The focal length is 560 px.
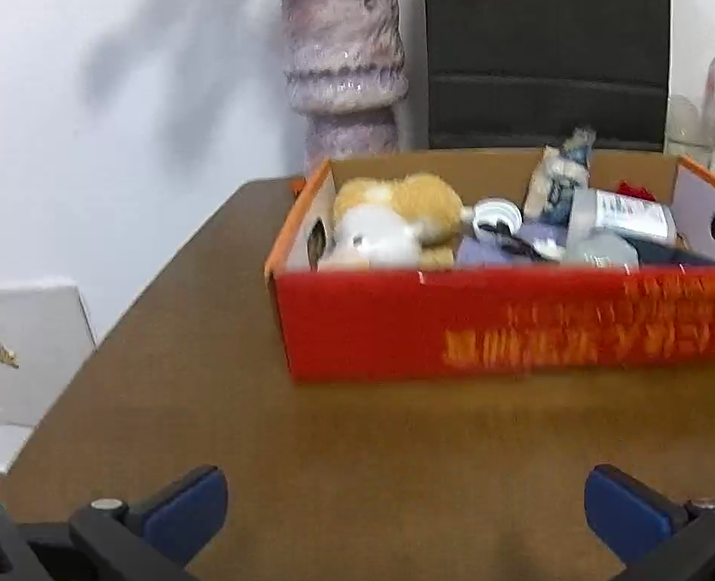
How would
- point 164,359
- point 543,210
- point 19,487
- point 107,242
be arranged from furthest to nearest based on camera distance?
point 107,242 > point 543,210 > point 164,359 > point 19,487

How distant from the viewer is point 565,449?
0.247 m

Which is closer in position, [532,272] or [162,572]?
[162,572]

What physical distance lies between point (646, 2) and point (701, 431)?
1.428 ft

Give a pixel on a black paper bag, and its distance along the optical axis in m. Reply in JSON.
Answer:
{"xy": [548, 25], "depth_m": 0.495}

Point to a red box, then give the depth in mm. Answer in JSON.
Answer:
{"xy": [548, 329], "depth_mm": 280}

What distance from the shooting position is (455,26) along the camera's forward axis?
511 mm

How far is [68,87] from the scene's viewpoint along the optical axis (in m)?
0.697

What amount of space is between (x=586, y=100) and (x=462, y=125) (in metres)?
0.132

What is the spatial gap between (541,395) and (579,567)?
110 mm

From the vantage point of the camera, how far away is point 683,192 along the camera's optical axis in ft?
1.418

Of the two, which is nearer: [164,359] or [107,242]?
[164,359]

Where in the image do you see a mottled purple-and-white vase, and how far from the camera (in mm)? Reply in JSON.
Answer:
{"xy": [343, 70], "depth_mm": 527}

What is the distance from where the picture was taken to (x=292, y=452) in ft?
0.874

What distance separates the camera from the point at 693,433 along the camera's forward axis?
242 mm

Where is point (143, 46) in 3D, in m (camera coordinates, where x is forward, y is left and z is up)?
(0.662, 0.289, 0.327)

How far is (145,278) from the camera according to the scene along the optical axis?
82.9cm

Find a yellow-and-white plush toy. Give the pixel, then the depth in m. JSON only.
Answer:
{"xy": [394, 213], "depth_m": 0.411}

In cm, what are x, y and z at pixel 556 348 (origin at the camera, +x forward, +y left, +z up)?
(28.6, -10.6, -3.0)

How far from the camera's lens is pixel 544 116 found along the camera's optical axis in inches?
21.13

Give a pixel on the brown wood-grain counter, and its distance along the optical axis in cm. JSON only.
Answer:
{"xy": [416, 446], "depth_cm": 26.3}

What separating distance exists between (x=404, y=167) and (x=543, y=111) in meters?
0.167
